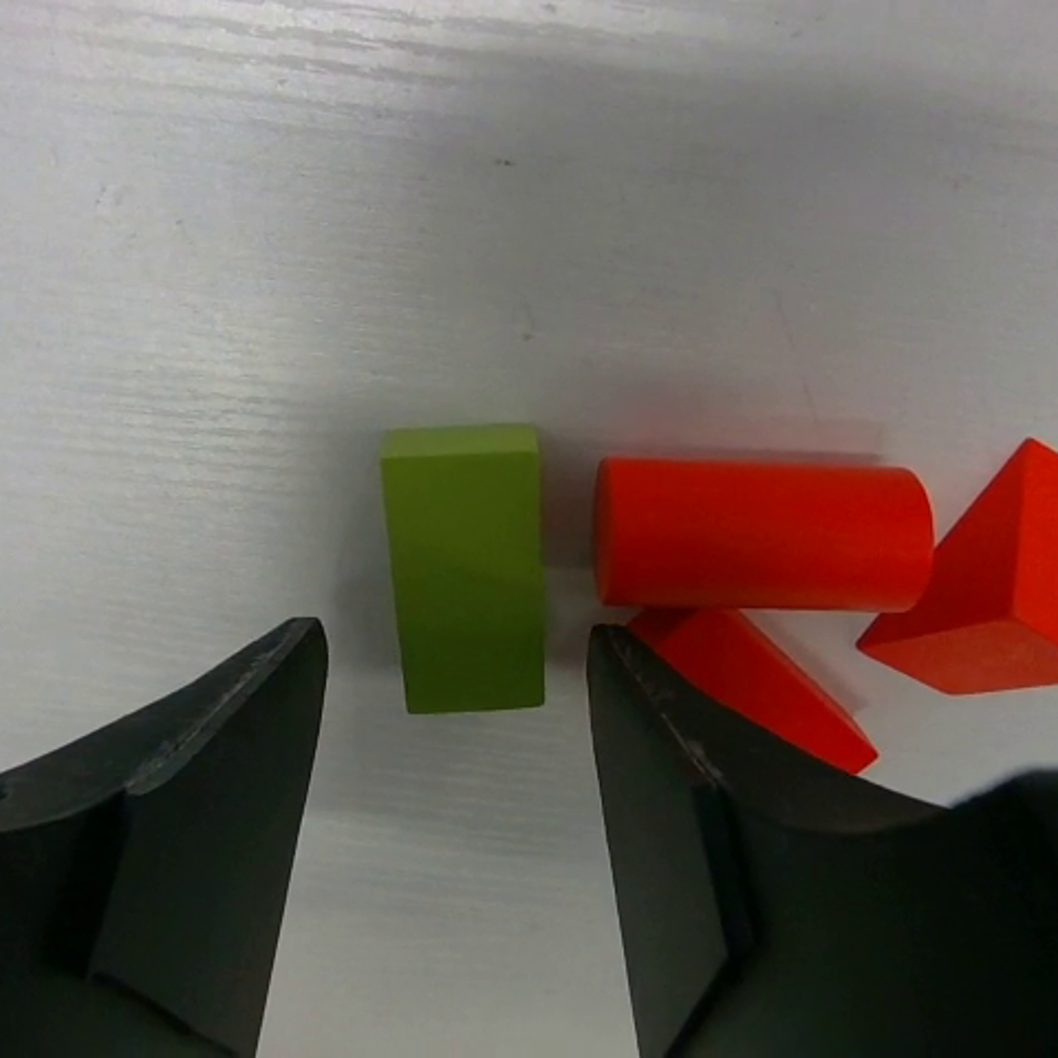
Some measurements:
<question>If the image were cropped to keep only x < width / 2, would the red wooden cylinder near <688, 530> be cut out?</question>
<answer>yes</answer>
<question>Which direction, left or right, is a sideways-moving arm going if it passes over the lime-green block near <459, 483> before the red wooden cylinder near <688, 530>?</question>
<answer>right</answer>
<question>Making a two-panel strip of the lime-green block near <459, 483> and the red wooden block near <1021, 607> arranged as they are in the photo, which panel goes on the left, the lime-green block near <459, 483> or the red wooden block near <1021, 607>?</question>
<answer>the lime-green block</answer>
